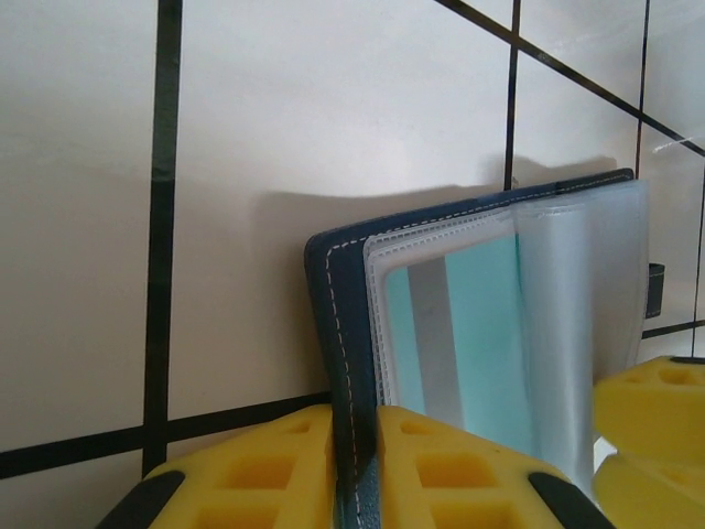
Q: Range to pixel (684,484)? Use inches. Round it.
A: 4 inches
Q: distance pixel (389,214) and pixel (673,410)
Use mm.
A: 114 millimetres
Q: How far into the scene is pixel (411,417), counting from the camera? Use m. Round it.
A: 0.08 metres
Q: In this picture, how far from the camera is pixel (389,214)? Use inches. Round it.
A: 4 inches
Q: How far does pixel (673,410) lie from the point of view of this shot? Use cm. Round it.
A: 14 centimetres
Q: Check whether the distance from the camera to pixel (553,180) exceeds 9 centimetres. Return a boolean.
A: True
